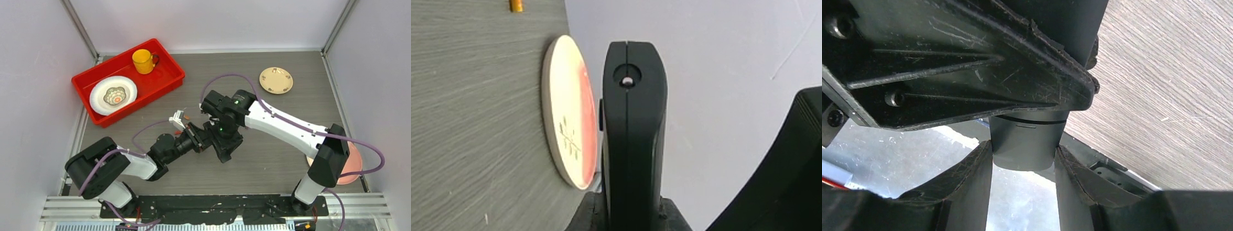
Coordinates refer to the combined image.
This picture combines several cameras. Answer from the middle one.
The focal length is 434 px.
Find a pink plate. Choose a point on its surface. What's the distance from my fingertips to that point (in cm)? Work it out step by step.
Where the fingertips would meet: pixel (632, 207), depth: about 14.9 cm
Pink plate: pixel (570, 112), depth: about 58.4 cm
Forward = object depth - fingertip depth = 58.4 - 14.9 = 43.5 cm
Right of the fingertips: about -9.4 cm
Down from the fingertips: about -7.4 cm
Total distance = sqrt(forward^2 + right^2 + down^2) = sqrt(43.5^2 + (-9.4)^2 + (-7.4)^2) = 45.1 cm
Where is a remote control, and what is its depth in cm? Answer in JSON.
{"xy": [635, 141], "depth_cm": 8.6}
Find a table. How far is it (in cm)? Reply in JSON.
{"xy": [421, 163], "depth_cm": 27.4}
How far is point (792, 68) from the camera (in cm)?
68.2
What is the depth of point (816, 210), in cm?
15.8
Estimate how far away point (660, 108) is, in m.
0.087
